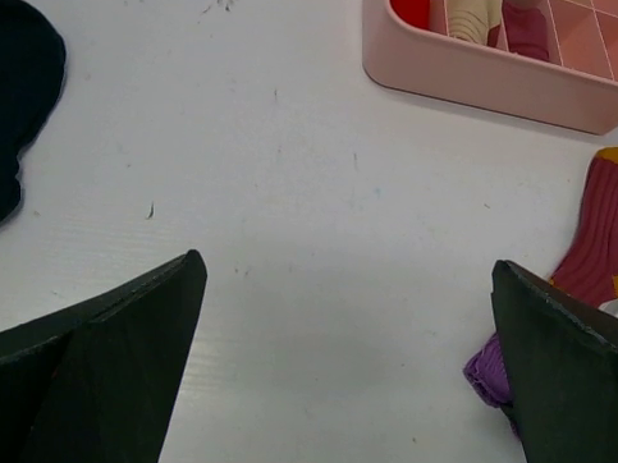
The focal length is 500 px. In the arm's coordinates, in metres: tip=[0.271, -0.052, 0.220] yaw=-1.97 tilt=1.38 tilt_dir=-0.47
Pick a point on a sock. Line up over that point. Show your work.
Sock: at (12, 51)
Going straight down, the gripper lands at: (249, 377)
Gap right in the image ≈ -0.196 m
Gap up in the image ≈ 0.206 m
Image right, in the arm's axes = (cos(yaw), sin(yaw)) = (cos(-1.97), sin(-1.97)) = (-0.389, -0.921)
Image up, in the arm's axes = (-sin(yaw), cos(yaw)) = (0.921, -0.389)
Move = gap right × image right + gap up × image up = -0.196 × (-0.389, -0.921) + 0.206 × (0.921, -0.389) = (0.266, 0.100) m
Target = tip + move = (0.271, -0.052) + (0.266, 0.100) = (0.537, 0.048) m
Length of the move = √(0.266² + 0.100²) = 0.284 m
Lined up before moving (within 0.02 m)? 0.284 ≥ 0.02, so no
